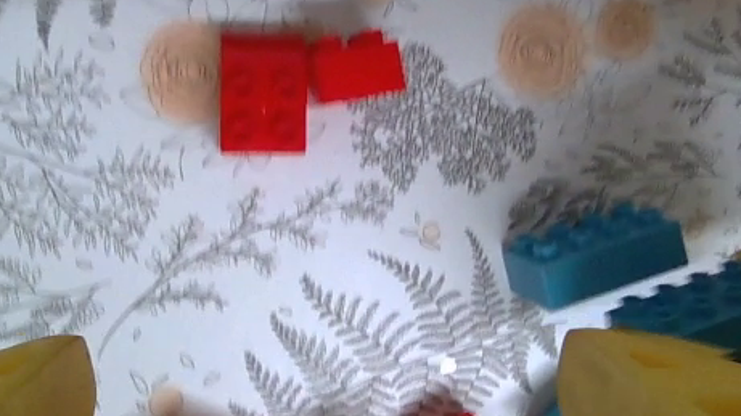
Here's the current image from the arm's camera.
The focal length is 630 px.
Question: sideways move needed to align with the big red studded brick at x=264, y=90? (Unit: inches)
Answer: Left 0.8 inches

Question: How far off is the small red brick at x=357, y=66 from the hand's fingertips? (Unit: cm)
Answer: 14.2 centimetres

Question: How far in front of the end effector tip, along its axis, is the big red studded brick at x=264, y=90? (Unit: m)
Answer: 0.144 metres

